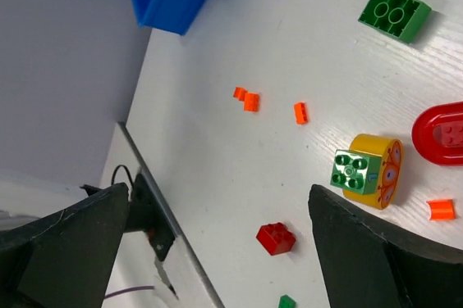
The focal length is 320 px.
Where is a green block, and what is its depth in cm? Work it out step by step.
Position in the image: (395, 14)
Edge pixels: (369, 1), (421, 26)
Size in the image = sqrt((421 - 369)^2 + (26 - 1)^2) = 58 px
Physical size ≈ 5.1 cm
Depth = focal length * physical size / size in the image = 320 * 5.1 / 58 = 28.1 cm
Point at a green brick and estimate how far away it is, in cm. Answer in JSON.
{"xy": [286, 304], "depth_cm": 37.4}
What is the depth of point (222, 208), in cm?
49.2
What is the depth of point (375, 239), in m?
0.08
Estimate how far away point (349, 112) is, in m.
0.33
